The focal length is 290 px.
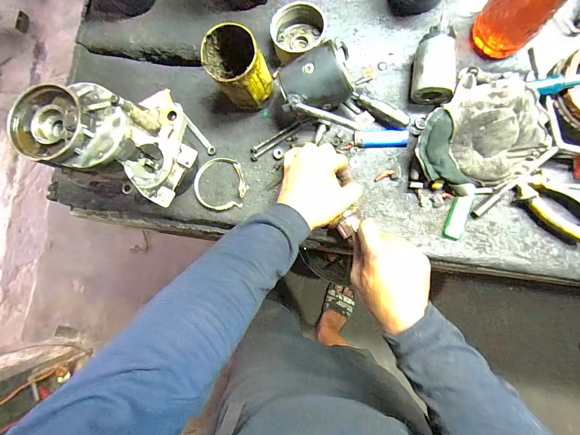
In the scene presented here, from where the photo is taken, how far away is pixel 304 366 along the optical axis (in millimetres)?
517

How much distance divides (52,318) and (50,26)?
160.0 cm

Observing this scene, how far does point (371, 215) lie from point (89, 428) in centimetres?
38.5

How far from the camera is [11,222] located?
1.468 metres

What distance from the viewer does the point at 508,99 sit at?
34.6cm

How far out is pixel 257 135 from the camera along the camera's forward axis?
48.3 cm

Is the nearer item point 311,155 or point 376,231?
point 376,231

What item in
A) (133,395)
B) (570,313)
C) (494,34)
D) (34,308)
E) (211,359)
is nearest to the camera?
(133,395)

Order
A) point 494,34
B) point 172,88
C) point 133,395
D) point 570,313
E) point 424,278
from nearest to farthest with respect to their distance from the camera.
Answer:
1. point 133,395
2. point 424,278
3. point 494,34
4. point 172,88
5. point 570,313

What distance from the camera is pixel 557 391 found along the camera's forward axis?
0.965m

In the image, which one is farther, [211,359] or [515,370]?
[515,370]

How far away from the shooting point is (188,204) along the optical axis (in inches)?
18.81

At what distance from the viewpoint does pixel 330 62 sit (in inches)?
14.38

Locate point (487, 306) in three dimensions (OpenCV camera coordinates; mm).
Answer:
(734, 330, 1071)

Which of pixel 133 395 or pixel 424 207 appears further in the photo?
pixel 424 207

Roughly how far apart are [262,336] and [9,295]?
1.523 m

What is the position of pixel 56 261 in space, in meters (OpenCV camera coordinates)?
(-0.973, 0.184, 1.203)

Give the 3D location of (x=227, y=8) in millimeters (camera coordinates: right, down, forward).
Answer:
(-103, -348, 479)

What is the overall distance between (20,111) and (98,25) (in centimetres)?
30.6

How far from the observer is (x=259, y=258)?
0.317 metres

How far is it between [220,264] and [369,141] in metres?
0.285

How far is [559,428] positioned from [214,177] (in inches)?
53.01

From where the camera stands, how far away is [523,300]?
3.386ft
